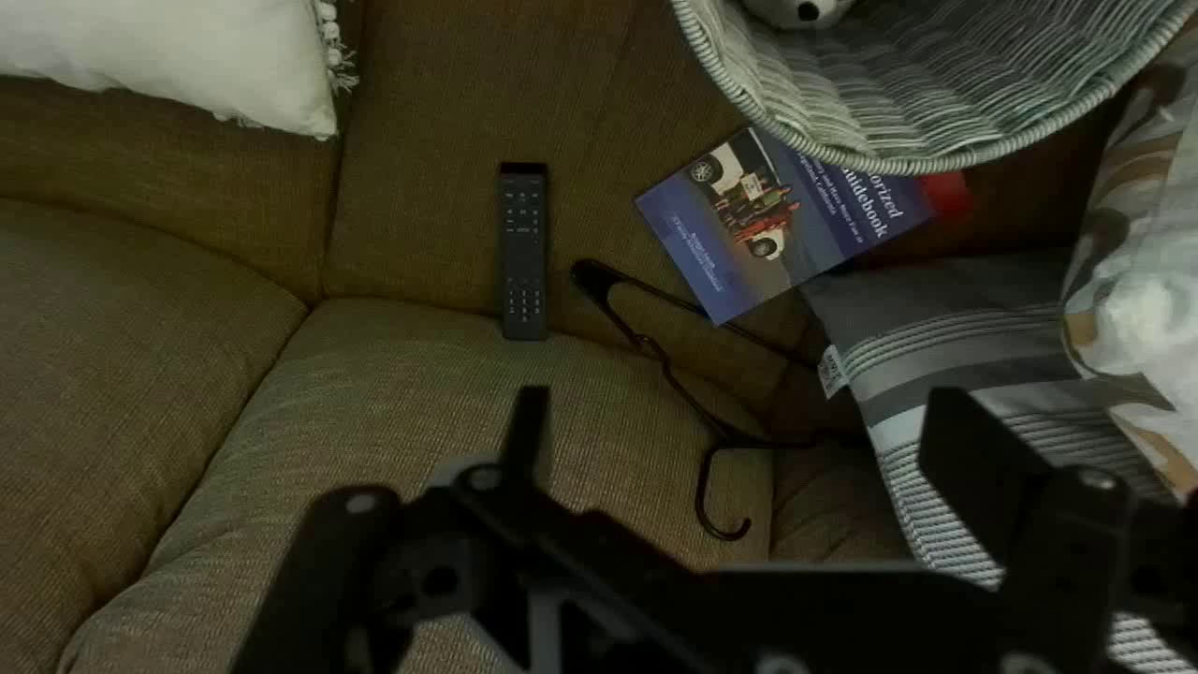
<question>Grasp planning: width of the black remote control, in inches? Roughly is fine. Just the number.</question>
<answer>2</answer>
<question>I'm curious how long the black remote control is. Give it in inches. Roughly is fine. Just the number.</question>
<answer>7</answer>
